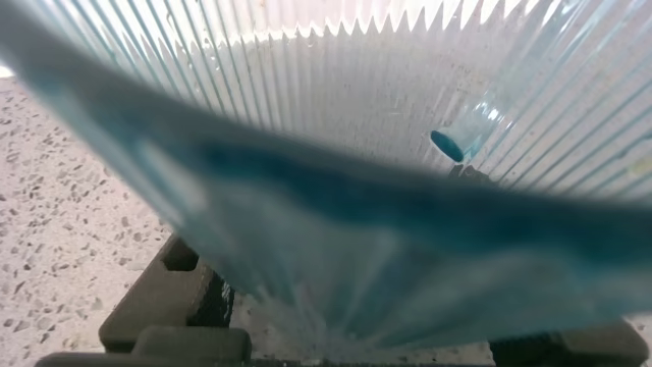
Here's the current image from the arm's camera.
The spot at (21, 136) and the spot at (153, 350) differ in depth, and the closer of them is the spot at (153, 350).
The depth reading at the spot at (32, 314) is eleven centimetres.
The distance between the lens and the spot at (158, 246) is thirteen centimetres.
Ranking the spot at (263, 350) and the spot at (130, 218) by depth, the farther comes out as the spot at (130, 218).
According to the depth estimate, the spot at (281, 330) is eleven centimetres from the camera.
